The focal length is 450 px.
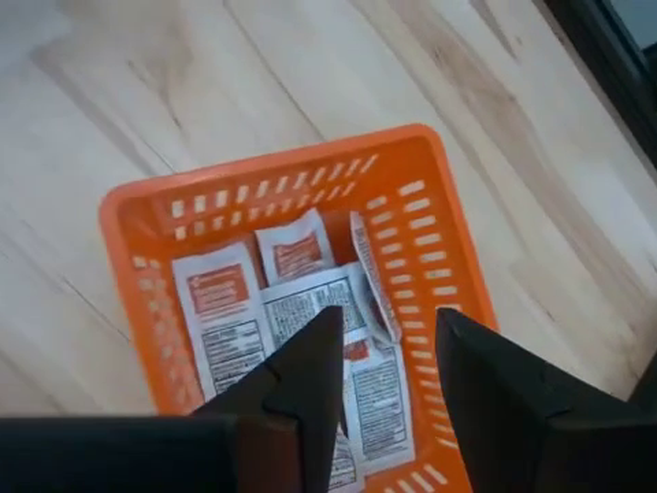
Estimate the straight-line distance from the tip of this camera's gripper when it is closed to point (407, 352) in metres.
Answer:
0.081

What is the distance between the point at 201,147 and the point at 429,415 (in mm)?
146

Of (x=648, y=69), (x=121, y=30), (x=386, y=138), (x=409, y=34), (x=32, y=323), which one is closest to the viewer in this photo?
(x=386, y=138)

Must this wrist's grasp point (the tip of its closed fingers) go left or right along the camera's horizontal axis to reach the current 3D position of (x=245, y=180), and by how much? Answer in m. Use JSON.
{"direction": "left", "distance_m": 0.039}

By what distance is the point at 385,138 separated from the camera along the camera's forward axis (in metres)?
0.133

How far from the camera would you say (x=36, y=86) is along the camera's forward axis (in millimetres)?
169

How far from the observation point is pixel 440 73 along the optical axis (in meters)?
0.226

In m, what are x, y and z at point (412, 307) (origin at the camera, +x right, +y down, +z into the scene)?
(0.034, 0.025, 0.177)

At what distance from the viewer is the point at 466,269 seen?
0.498ft

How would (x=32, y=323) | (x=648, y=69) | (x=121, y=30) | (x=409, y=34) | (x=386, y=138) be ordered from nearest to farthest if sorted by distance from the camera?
1. (x=386, y=138)
2. (x=32, y=323)
3. (x=121, y=30)
4. (x=409, y=34)
5. (x=648, y=69)

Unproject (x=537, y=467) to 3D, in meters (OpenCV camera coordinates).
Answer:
(0.029, 0.030, 0.059)

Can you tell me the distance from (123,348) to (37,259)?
0.044 metres

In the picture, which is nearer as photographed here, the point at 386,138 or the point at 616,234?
the point at 386,138

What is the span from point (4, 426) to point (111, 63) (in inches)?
6.93

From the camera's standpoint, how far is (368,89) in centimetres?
21.2

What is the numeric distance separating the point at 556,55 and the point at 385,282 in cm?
18.2

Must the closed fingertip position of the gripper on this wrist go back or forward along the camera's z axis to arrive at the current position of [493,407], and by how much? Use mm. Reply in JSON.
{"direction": "back", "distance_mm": 37}

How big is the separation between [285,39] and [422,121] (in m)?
0.075

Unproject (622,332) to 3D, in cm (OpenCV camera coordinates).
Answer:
(17.0, 5.0, 24.7)

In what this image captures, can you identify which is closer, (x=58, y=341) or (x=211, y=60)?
(x=58, y=341)

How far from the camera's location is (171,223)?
0.464ft

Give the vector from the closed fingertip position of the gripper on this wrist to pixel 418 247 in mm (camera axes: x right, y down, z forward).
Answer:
(18, -19, 57)

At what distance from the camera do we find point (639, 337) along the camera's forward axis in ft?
0.824

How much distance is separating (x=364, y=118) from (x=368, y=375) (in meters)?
0.117

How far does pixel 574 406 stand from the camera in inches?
2.31

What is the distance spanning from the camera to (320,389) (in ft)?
0.233

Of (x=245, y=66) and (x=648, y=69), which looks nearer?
(x=245, y=66)
